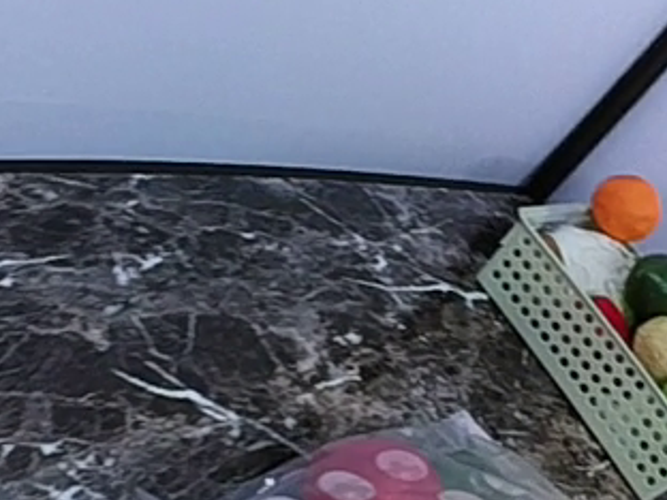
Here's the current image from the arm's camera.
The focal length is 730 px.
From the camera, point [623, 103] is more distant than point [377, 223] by twenty-two centimetres.
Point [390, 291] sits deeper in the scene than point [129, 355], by nineteen centimetres.
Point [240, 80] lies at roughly fifty-seven centimetres from the camera.
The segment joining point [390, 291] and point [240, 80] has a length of twenty-one centimetres.
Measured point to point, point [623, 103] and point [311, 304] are fifty-seven centimetres apart.
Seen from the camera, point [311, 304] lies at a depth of fifty-four centimetres.
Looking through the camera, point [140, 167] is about fifty-four centimetres away.
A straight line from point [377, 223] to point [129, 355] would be thirty-one centimetres long.
